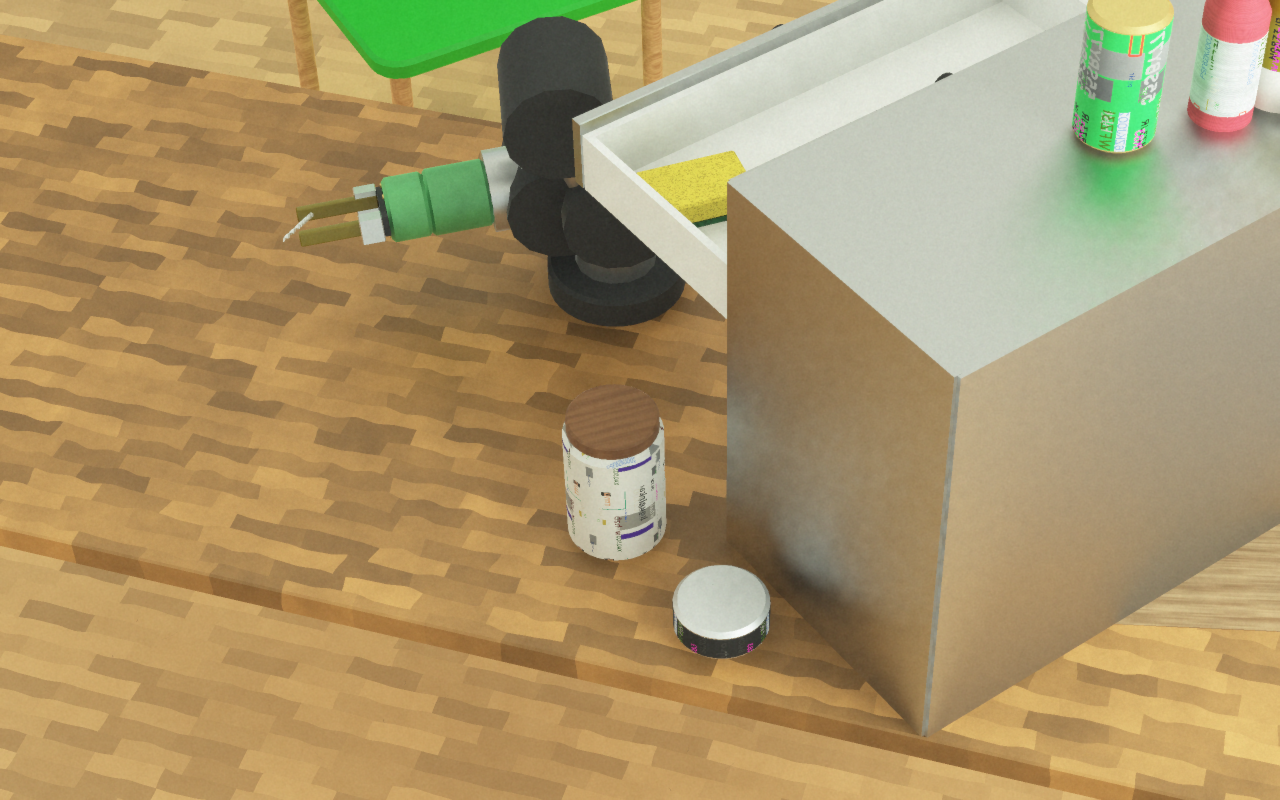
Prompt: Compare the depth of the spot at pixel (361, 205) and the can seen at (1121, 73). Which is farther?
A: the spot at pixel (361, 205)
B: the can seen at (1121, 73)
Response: A

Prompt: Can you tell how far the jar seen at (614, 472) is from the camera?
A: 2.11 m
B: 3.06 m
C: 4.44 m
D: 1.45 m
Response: A

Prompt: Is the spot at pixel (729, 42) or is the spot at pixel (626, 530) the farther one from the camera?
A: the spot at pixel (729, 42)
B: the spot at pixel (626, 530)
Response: A

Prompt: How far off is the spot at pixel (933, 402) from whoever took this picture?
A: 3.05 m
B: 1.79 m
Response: B

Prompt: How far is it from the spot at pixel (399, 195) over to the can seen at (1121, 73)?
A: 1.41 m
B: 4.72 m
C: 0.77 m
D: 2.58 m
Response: C

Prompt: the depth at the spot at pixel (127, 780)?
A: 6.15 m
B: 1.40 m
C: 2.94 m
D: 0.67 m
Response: C

